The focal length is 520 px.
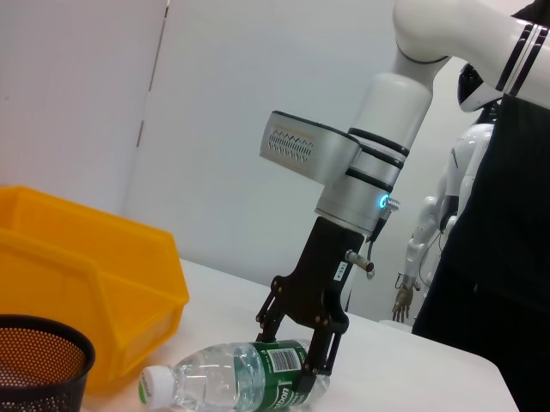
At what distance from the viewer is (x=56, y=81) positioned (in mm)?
613

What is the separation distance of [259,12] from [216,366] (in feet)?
1.875

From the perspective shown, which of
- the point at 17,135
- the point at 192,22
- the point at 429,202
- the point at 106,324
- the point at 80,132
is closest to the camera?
the point at 106,324

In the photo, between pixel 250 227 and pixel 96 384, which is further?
pixel 250 227

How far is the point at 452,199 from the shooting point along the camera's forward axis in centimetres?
205.3

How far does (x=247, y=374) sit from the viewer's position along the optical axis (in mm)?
444

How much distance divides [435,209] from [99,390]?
6.561 feet

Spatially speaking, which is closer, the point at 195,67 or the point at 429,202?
the point at 195,67

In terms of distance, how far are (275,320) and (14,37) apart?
0.381m

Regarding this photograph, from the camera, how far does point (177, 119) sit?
33.64 inches

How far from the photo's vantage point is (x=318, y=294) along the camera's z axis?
0.471 m

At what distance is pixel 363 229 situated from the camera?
1.521ft

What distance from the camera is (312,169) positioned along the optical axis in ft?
1.438

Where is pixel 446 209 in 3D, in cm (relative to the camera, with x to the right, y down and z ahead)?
(70.1, 0.5, 208.0)

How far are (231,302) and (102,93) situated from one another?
1.110 feet

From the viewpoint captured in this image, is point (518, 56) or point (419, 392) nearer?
point (518, 56)

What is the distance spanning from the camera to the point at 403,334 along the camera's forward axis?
2.545 feet

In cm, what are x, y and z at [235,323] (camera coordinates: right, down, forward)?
(-4.2, 14.6, 66.1)

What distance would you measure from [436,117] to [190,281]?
197.6cm

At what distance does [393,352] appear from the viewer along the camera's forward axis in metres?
0.698

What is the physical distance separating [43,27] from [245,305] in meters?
0.422

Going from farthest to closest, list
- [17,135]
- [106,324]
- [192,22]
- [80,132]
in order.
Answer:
[192,22], [80,132], [17,135], [106,324]

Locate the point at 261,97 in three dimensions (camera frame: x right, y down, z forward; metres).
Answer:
(-0.012, -0.176, 0.831)
